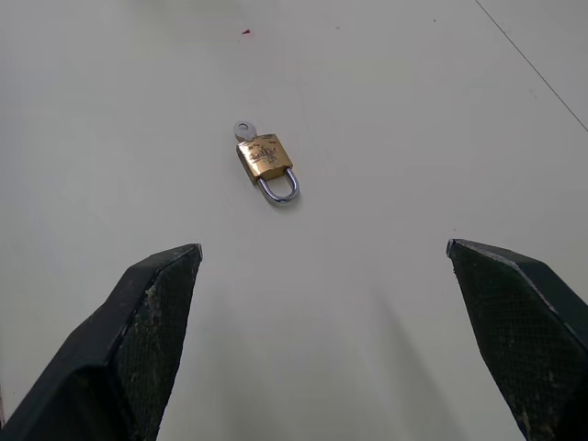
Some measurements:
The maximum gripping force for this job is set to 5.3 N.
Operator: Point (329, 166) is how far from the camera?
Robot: 8.2 inches
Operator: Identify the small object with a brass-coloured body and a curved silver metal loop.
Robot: It is a padlock with a key in it.
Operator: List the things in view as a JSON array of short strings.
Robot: ["padlock", "key", "white surface", "two black gripper fingers", "small red speck"]
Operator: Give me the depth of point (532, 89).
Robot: 11.2 inches
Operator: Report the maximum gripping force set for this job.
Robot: The maximum gripping force is set to 5.3 N.
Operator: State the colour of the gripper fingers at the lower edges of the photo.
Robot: Black
